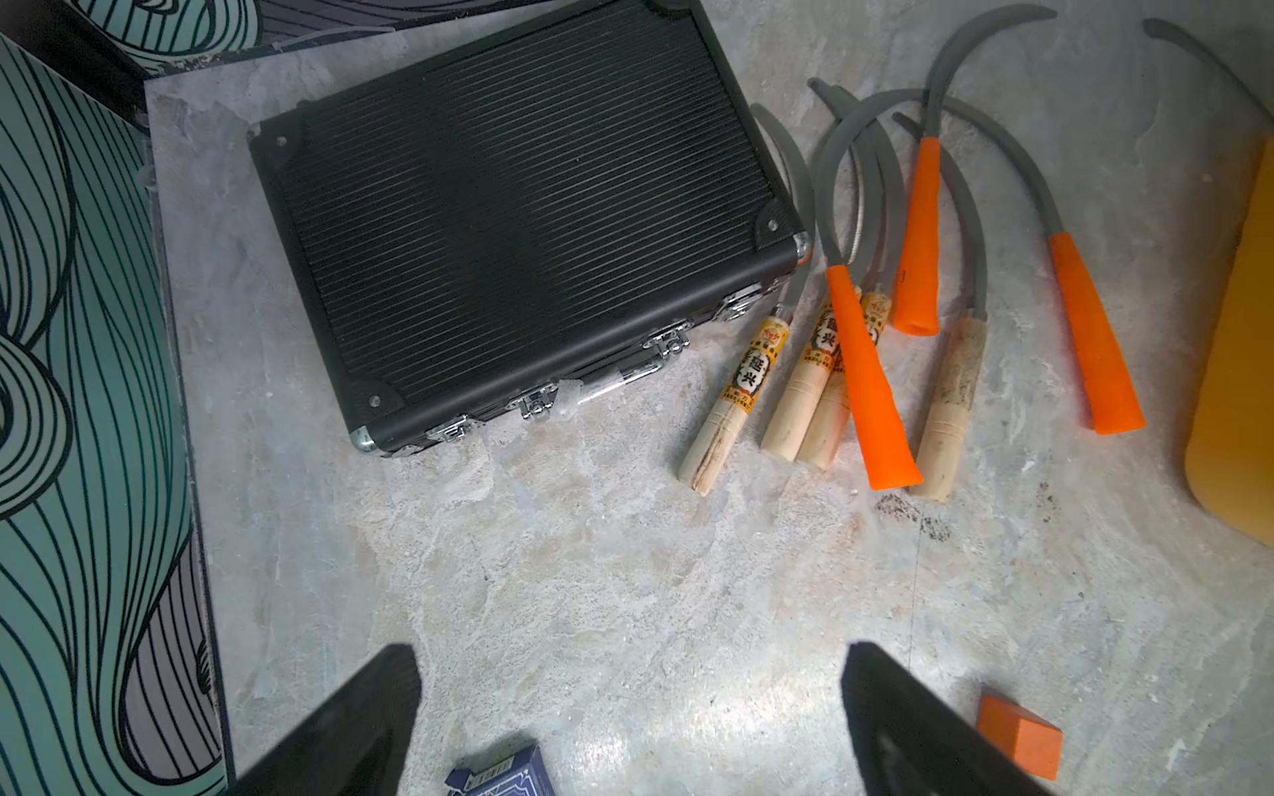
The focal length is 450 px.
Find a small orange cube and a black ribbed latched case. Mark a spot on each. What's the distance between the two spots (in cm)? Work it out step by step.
Small orange cube: pixel (1019, 733), depth ≈ 27.9 cm
Black ribbed latched case: pixel (528, 203), depth ≈ 27.2 cm
Offset across the image ≈ 43.4 cm
Depth offset = 27.9 - 27.2 = 0.7 cm
Straight-line distance = √(offset across the image² + depth offset²) = √(43.4² + 0.7²) = 43.4 cm
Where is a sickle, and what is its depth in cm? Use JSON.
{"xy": [918, 272], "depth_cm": 32.4}
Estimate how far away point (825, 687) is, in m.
0.306
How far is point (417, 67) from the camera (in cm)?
27.9
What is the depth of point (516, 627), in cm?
30.4
